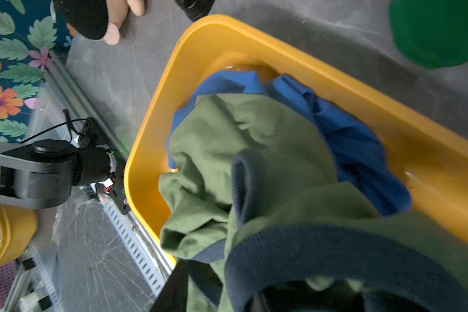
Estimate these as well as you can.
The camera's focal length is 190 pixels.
Question: sideways move needed to align with the yellow basket @ (433, 159)? [inches] No need to be exact. Reply in plain English.
Answer: Measured sideways from the fingers, the position of the yellow basket @ (433, 159) is 7 inches right.

Question: In this wrist-cam shot, should you move up or down to point straight at the yellow basket @ (433, 159)? Reply in plain English.
Answer: To point straight at the yellow basket @ (433, 159), the robot's hand shifts in its camera picture up.

Question: Along the approach axis only, how far from the fingertips to the yellow basket @ (433, 159)? [inches] No need to be exact. Reply in plain English.
Answer: The yellow basket @ (433, 159) lies ahead of the gripper tips, along the gripper axis, by 3 inches.

